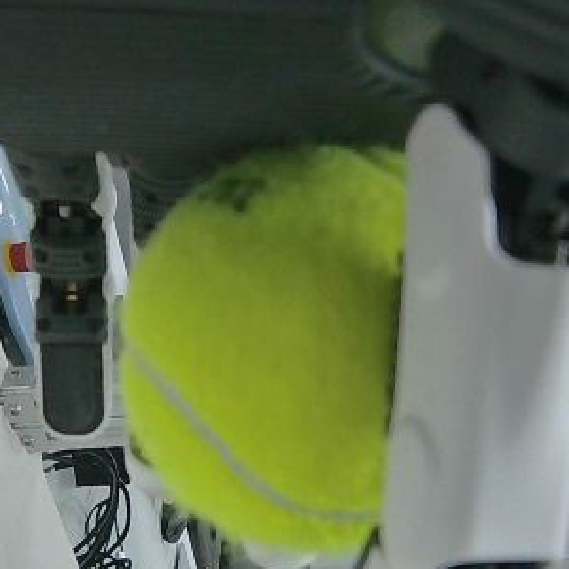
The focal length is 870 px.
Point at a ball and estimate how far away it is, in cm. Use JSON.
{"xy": [271, 344], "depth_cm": 10.1}
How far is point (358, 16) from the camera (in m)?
0.076
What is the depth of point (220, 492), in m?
0.116
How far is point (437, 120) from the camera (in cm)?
7.5
